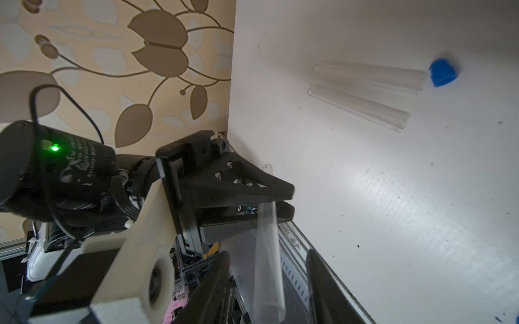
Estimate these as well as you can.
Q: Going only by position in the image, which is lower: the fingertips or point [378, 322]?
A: Point [378, 322] is lower in the image.
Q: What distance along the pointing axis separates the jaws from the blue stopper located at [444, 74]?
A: The approach depth from the fingertips to the blue stopper located at [444, 74] is about 0.116 m.
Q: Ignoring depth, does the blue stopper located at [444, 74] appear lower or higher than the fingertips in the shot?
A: In the shot, the blue stopper located at [444, 74] appears higher than the fingertips.
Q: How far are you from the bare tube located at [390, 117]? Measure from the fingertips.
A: The gap between the jaw tips and the bare tube located at [390, 117] is about 0.205 m.
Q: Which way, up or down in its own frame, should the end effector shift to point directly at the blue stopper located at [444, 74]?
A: In gripper coordinates, pointing straight at the blue stopper located at [444, 74] requires the gripper to move up.
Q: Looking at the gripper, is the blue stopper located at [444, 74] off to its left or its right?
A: The lateral correction needed for the blue stopper located at [444, 74] is to the right.
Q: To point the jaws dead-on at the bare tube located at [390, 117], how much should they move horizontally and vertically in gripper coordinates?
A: In the gripper's own frame, pointing the fingers straight at the bare tube located at [390, 117] calls for a shift of 0.142 m right and 0.035 m up.
